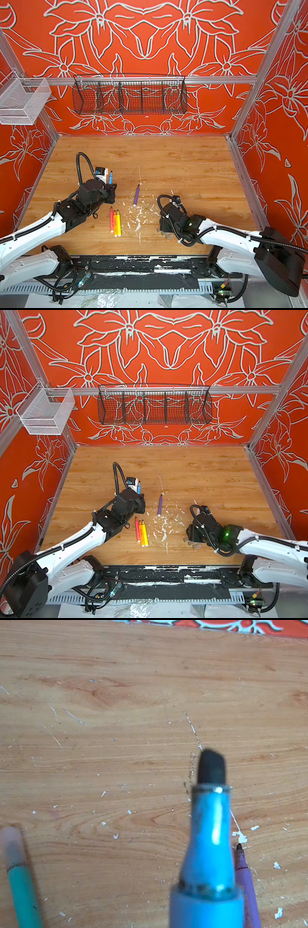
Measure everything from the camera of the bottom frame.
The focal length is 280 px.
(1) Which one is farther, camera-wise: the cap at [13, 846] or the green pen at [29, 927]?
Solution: cap
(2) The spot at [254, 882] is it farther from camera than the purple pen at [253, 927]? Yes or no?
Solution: yes
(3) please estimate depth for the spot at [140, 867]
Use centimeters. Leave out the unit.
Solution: 25.6
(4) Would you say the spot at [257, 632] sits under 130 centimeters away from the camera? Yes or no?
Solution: yes
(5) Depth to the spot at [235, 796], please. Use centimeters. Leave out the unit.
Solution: 30.9
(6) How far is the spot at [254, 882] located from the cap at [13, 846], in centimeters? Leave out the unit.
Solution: 21.9
